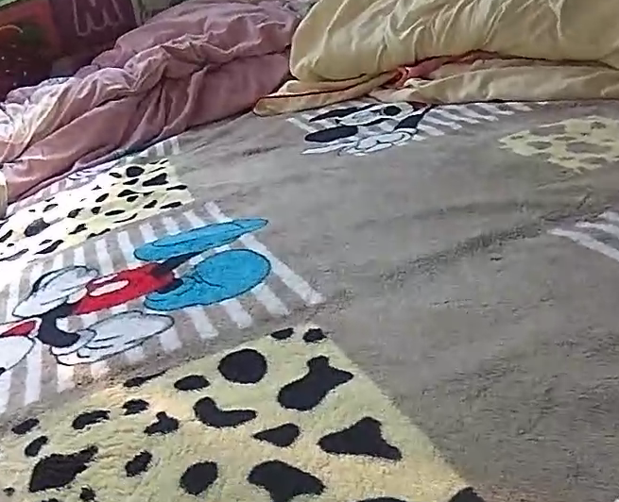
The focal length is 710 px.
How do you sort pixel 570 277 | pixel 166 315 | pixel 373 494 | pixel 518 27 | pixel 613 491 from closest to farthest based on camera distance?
pixel 613 491
pixel 373 494
pixel 570 277
pixel 166 315
pixel 518 27

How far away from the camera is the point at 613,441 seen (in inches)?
10.58

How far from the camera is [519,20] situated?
81.4cm

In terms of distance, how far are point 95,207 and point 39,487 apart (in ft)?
1.655

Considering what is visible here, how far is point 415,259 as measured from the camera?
470 mm

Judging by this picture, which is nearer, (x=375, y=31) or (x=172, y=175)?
(x=172, y=175)

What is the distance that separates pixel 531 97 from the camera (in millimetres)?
790

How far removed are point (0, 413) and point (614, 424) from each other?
1.165ft

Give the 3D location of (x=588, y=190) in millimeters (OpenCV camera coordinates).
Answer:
(215, -52, 519)

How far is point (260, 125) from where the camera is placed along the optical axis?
990 millimetres

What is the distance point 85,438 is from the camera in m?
0.361

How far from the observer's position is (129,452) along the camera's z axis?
0.337 metres

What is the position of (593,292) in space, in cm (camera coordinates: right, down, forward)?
(16.3, 2.0, 38.2)

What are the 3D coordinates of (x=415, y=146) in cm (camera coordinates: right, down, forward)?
(10.9, -11.1, 73.2)

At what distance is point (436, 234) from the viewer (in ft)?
1.647

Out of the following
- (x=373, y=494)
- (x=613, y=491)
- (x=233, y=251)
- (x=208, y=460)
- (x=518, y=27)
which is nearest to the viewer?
(x=613, y=491)

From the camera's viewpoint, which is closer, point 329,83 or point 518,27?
point 518,27

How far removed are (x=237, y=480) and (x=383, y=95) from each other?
0.752 metres

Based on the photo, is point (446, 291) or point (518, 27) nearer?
point (446, 291)

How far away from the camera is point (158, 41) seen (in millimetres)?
1249

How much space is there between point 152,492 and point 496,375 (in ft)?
0.567

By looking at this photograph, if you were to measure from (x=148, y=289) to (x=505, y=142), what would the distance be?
37.3 cm

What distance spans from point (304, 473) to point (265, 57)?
965mm
